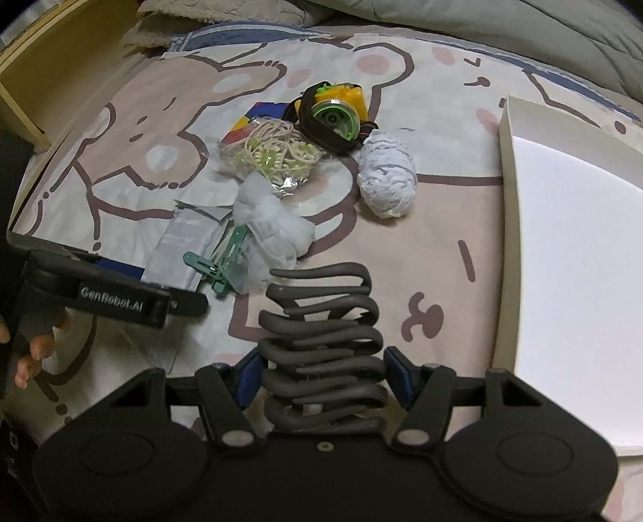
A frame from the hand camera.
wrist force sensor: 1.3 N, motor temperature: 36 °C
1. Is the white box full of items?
No, it looks empty.
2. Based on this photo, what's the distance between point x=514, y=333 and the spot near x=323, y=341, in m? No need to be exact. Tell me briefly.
The distance is about 0.11m.
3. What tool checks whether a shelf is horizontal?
A spirit level
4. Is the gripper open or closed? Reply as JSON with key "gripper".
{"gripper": "closed"}
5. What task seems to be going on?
Small items on a patterned sheet seem to be getting picked up, perhaps to go into the white box.
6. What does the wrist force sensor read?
1.3 N
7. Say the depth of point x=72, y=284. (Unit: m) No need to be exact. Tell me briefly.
It's roughly 0.10m from the lens.
